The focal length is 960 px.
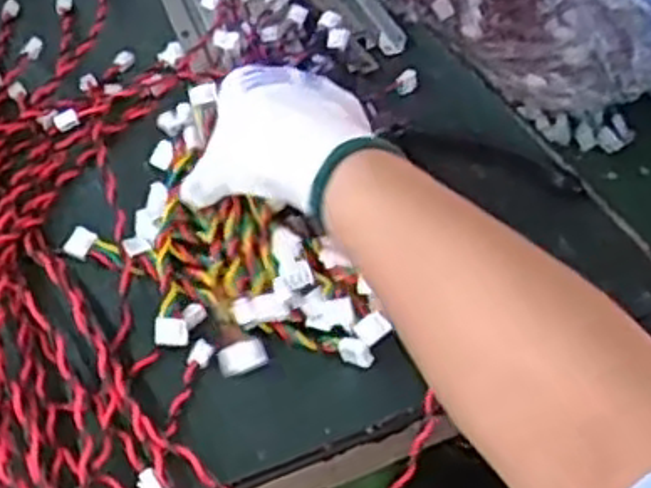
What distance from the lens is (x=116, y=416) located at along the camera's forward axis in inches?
18.60

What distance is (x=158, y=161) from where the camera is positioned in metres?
0.604

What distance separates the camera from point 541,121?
80.4 centimetres

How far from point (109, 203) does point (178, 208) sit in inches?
1.68

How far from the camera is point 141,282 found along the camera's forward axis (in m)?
0.554

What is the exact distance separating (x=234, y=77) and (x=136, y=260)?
4.75 inches

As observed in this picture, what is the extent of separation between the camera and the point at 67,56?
681 millimetres

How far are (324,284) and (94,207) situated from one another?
15.7 cm

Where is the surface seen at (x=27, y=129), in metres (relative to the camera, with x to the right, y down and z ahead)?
(-0.199, -0.075, 0.621)

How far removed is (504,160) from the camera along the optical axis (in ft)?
2.207

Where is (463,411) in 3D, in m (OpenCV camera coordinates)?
(0.053, 0.067, 0.386)

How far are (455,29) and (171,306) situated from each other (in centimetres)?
35.9

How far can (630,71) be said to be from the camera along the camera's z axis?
78.0cm

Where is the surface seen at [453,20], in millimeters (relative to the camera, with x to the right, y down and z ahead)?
(95, -171, 765)

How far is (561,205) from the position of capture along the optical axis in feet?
2.121

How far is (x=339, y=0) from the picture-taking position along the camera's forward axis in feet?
2.509
